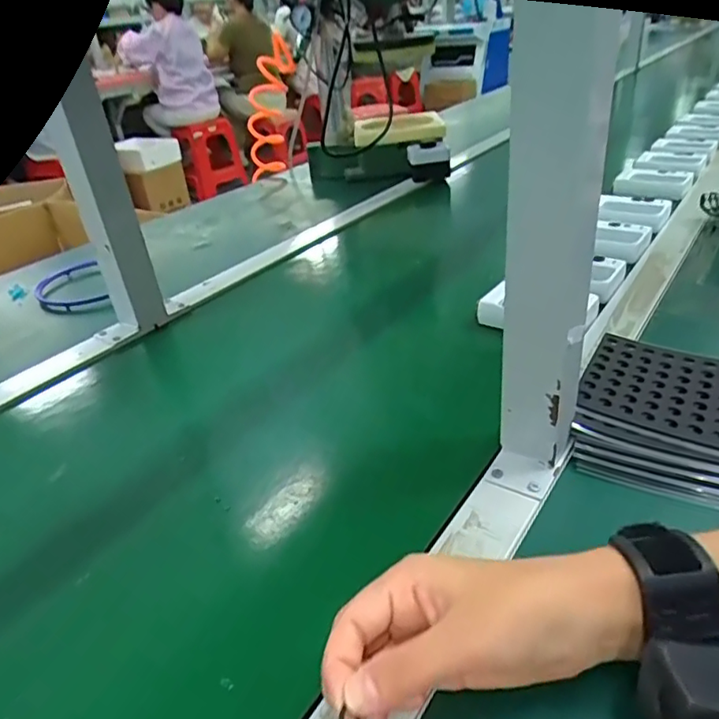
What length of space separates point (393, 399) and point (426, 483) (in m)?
0.802

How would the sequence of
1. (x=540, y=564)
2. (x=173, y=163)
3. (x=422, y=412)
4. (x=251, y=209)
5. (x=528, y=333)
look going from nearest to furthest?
(x=540, y=564) < (x=528, y=333) < (x=251, y=209) < (x=422, y=412) < (x=173, y=163)

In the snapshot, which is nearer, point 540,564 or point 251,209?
point 540,564

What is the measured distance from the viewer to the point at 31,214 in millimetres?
967

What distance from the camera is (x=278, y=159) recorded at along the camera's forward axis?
0.963 m

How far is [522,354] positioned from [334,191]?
68.7 centimetres

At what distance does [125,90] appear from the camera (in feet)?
6.751

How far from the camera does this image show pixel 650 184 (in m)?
0.766

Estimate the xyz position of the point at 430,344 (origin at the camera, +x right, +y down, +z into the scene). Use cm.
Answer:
(13.7, -2.8, 109.3)

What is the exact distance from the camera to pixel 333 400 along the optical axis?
1.211 m

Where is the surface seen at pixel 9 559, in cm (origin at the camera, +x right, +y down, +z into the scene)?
(-41.7, 23.8, 68.0)

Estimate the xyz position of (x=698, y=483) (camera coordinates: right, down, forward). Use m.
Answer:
(0.207, 0.076, 0.347)

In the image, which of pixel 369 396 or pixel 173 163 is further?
pixel 173 163

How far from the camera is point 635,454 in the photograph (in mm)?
366

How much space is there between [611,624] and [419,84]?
7.257 feet

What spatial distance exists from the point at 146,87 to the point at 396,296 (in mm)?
1524

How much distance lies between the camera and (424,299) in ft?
3.414

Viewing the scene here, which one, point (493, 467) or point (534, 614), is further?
point (493, 467)

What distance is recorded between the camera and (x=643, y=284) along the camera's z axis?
57.1 centimetres

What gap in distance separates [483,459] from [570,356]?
0.094 metres

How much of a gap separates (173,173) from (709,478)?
7.013 feet

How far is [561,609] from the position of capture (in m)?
0.231

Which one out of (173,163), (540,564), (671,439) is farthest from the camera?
(173,163)
